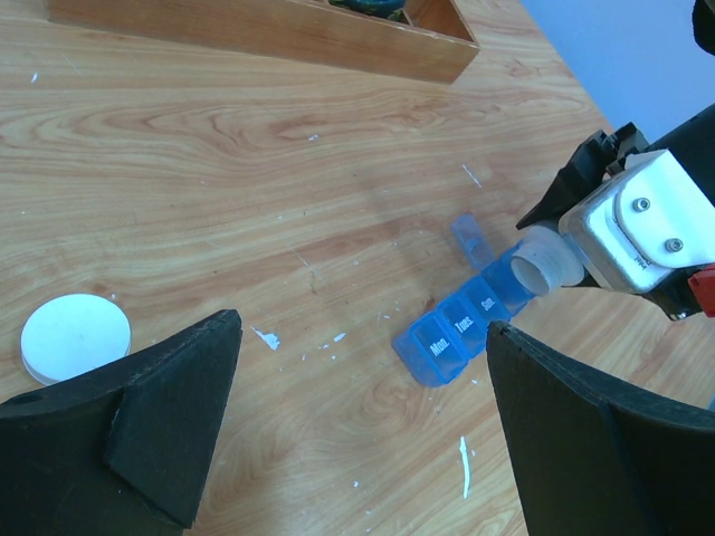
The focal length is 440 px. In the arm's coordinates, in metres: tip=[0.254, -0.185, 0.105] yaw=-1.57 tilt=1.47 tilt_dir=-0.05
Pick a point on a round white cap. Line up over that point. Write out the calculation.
Round white cap: at (75, 334)
Where the gripper would land: (276, 398)
Gap right in the image ≈ -0.093 m
Gap up in the image ≈ 0.007 m
Image right, in the arm's axes = (cos(yaw), sin(yaw)) = (cos(-1.57), sin(-1.57)) = (0.001, -1.000)
Image up, in the arm's axes = (-sin(yaw), cos(yaw)) = (1.000, 0.001)
Move = gap right × image right + gap up × image up = -0.093 × (0.001, -1.000) + 0.007 × (1.000, 0.001) = (0.007, 0.093) m
New position = tip + move = (0.254, -0.185) + (0.007, 0.093) = (0.261, -0.092) m
Length of the move = √(0.007² + 0.093²) = 0.093 m
Lined up before moving (within 0.02 m)? 0.093 ≥ 0.02, so no
